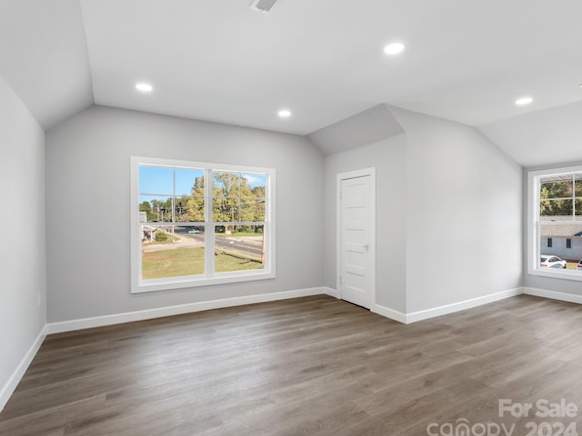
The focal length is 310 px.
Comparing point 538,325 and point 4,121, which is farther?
point 538,325

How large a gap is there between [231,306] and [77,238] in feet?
7.30

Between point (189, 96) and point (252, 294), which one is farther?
point (252, 294)

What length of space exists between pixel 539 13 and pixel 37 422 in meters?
4.39

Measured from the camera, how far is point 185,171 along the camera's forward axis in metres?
4.54

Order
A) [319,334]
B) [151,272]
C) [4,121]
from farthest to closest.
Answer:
1. [151,272]
2. [319,334]
3. [4,121]

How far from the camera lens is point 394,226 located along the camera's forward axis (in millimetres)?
4250

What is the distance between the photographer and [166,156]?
14.1ft

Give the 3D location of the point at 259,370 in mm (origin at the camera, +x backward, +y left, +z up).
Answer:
(-2795, 282, -1367)

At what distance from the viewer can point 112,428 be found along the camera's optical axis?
6.59ft

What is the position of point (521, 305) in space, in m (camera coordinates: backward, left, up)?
(-4.89, -3.57, -1.36)

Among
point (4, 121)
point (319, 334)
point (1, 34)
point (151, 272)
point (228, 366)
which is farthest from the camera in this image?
point (151, 272)

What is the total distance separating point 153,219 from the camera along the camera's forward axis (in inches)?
170

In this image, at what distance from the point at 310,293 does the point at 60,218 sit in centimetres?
380

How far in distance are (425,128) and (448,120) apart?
523 millimetres

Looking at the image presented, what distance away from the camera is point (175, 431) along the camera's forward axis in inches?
77.8

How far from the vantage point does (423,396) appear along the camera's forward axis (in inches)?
94.4

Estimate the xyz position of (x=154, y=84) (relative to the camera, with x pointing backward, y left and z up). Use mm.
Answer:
(-3340, 1460, 1421)

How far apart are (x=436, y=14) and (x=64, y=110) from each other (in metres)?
3.74

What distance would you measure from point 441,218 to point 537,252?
256 cm

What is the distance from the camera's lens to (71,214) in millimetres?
3745

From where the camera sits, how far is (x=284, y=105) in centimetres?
398
